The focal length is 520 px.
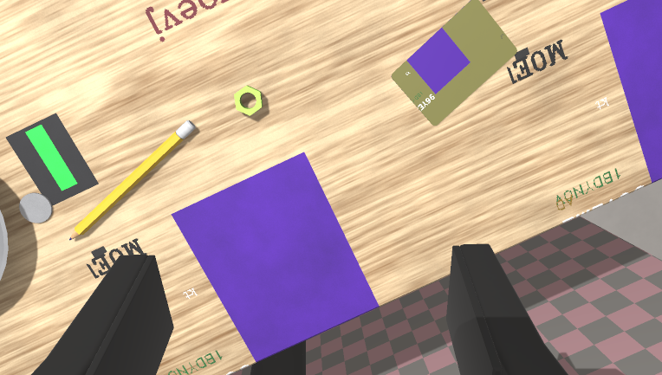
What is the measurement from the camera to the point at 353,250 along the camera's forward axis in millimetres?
427

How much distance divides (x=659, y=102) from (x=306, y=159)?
28.8 centimetres

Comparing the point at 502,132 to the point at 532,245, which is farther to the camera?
the point at 532,245

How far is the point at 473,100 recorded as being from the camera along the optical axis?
0.404 m

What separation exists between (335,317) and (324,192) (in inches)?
4.34

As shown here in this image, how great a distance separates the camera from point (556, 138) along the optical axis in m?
0.414

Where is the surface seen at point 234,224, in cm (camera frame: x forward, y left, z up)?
(41.7, 7.8, -3.0)

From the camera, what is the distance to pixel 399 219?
16.64 inches

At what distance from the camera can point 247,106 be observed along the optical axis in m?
0.396

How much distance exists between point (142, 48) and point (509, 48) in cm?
27.6

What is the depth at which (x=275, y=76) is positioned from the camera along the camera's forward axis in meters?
0.392

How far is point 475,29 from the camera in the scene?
39.0 cm

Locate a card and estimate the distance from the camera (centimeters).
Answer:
[454, 61], 39.5 centimeters

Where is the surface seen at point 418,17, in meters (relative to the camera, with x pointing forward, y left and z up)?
(0.387, -0.066, 0.127)

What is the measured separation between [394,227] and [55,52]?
289 mm

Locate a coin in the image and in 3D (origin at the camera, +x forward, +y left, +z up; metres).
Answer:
(35, 208), at (0.403, 0.228, -0.016)

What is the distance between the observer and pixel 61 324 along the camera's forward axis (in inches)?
16.86

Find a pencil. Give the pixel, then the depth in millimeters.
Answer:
(133,178), 396 millimeters

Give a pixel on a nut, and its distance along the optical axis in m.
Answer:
(239, 100), 0.384 m

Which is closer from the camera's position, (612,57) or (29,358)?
(612,57)

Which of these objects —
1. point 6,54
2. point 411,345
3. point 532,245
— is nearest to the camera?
point 6,54
